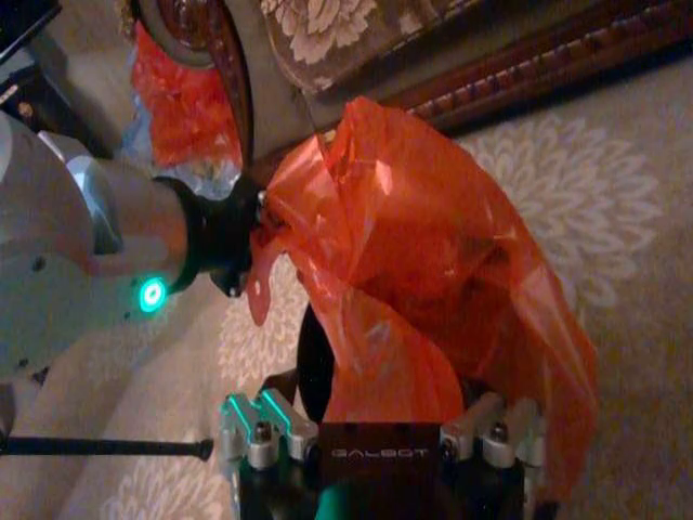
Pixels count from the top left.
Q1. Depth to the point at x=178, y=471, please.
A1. The camera sees the point at x=178, y=471 at a depth of 28.0 in.

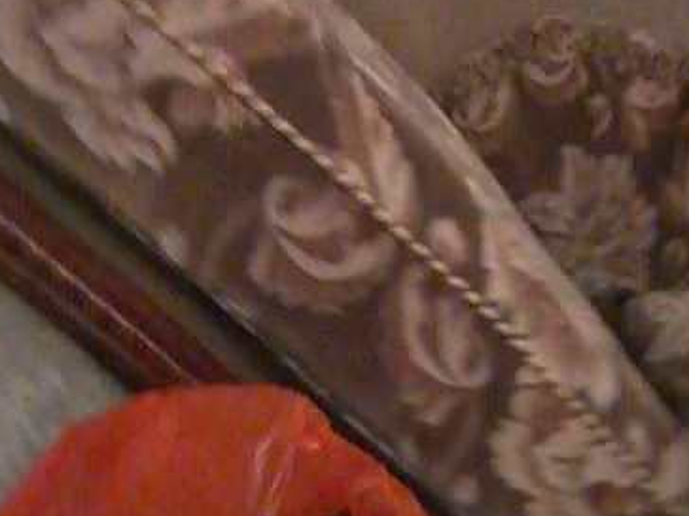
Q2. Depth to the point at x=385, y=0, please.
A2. The camera sees the point at x=385, y=0 at a depth of 52.5 in.

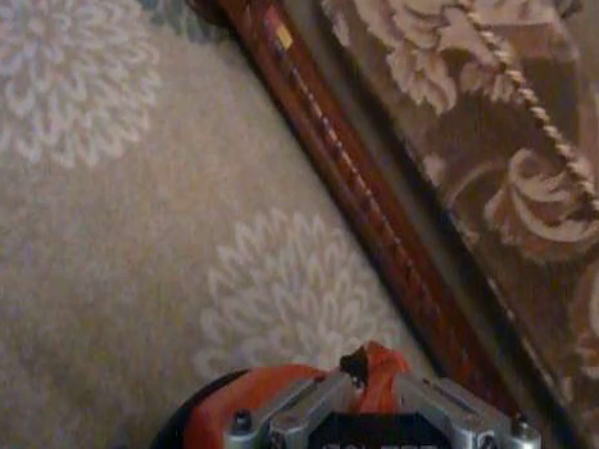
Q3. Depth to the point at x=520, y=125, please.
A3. The camera sees the point at x=520, y=125 at a depth of 19.8 in.

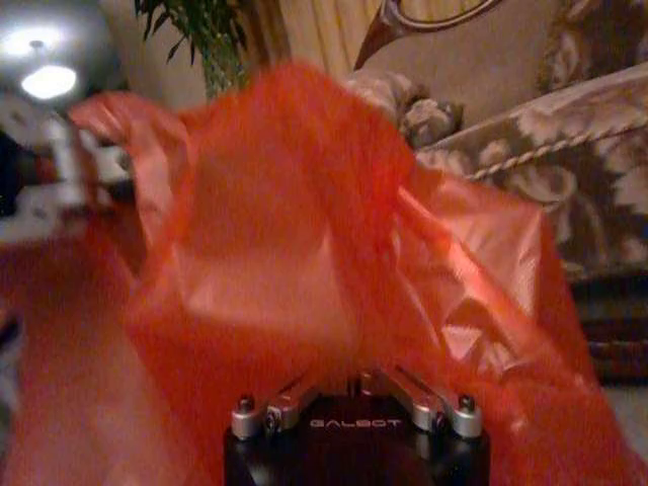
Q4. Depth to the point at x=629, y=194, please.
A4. The camera sees the point at x=629, y=194 at a depth of 18.9 in.

